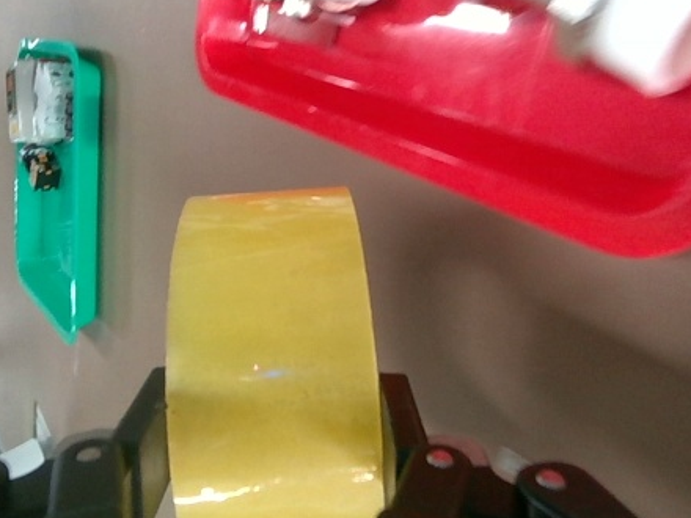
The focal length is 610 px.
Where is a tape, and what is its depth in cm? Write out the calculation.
Position in the image: (274, 380)
Edge pixels: (167, 383), (376, 370)
Apparent size = √((376 - 167)² + (383 - 370)²) = 209 px
Physical size ≈ 4.8 cm
Distance = focal length × physical size / apparent size = 610 × 4.8 / 209 = 14.0 cm
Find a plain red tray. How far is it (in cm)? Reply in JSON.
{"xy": [462, 94], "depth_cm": 26.9}
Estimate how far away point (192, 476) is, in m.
0.14
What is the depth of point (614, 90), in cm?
21.4
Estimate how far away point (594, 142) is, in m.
0.22
